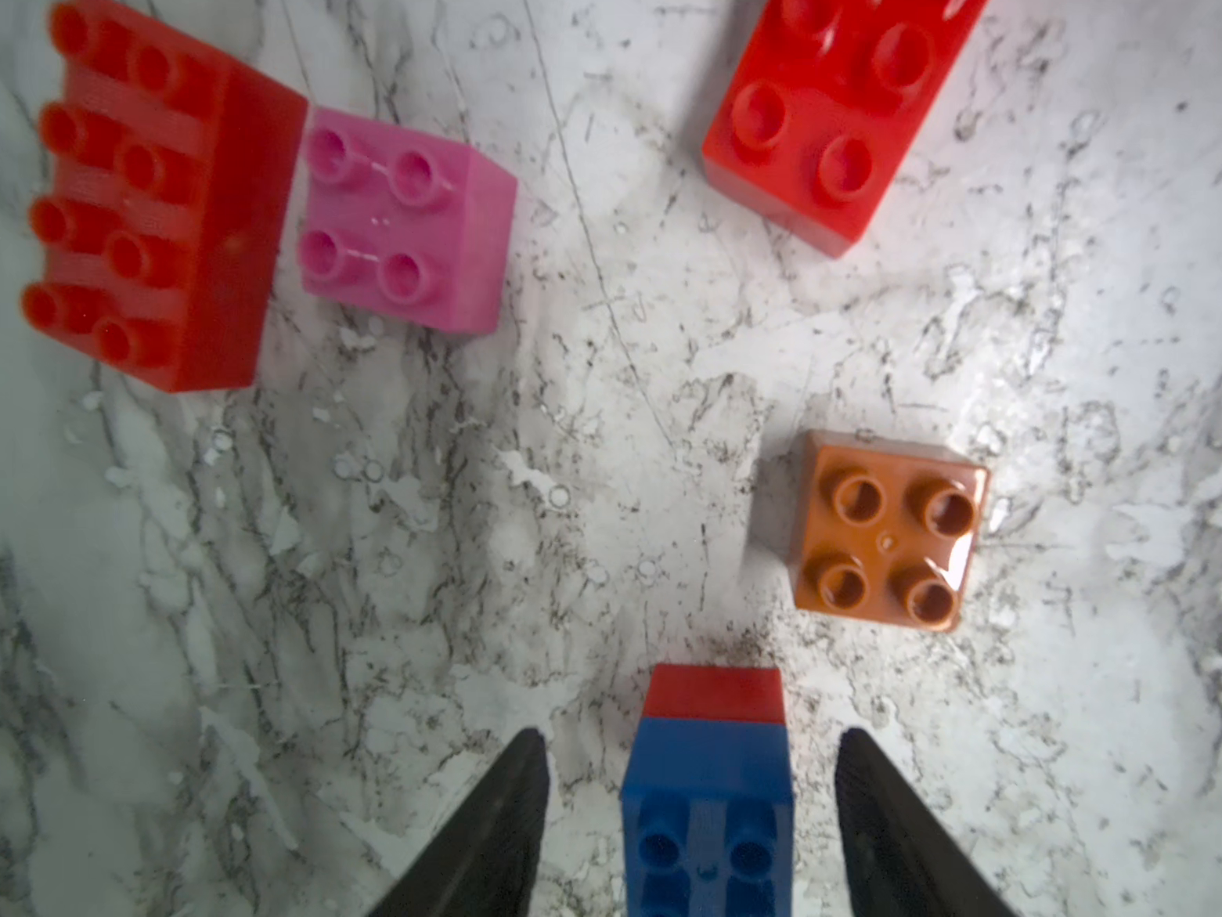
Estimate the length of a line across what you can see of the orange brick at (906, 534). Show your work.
True span ≈ 3.2 cm
Edges: (797, 519), (973, 544)
Apparent span = √((973 - 797)² + (544 - 519)²) = 178 px
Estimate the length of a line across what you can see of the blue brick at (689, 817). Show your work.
True span ≈ 2.9 cm
Edges: (623, 817), (792, 817)
Apparent span = 792 - 623 = 169 px
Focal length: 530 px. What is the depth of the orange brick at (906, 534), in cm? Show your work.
Distance = focal length × true span / apparent span = 530 × 3.2 / 178 = 9.5 cm
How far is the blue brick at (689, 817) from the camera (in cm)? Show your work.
Distance = focal length × true span / apparent span = 530 × 2.9 / 169 = 9.1 cm
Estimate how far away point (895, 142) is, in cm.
8.5
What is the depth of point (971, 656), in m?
0.12
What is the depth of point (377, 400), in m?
0.12
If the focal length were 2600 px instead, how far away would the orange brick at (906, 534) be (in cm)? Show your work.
Distance = focal length × true span / apparent span = 2600 × 3.2 / 178 = 46.7 cm
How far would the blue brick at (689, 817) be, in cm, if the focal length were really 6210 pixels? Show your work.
Distance = focal length × true span / apparent span = 6210 × 2.9 / 169 = 106.6 cm
